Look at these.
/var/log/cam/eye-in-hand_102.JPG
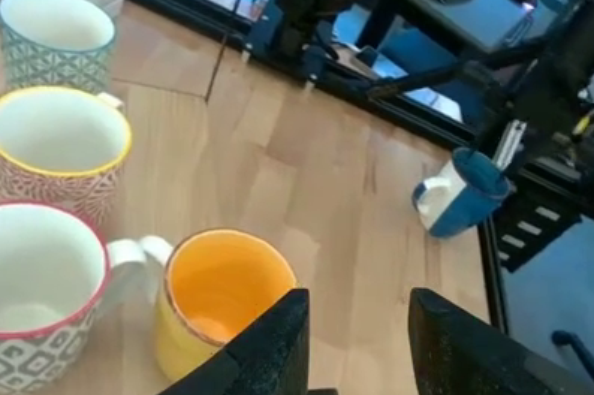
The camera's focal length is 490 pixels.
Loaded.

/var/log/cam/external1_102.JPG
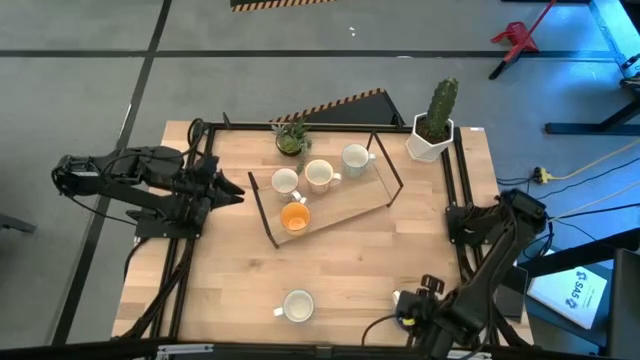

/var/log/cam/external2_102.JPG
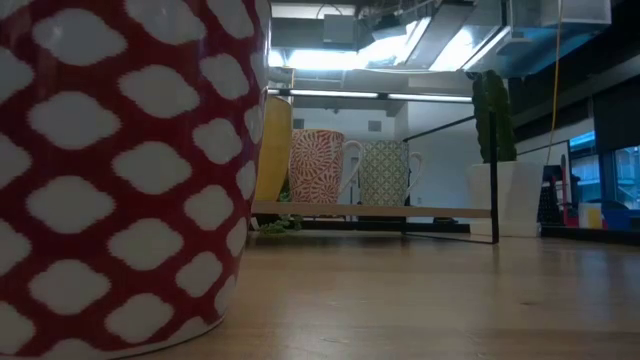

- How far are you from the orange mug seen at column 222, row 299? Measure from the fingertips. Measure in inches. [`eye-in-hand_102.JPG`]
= 10.5
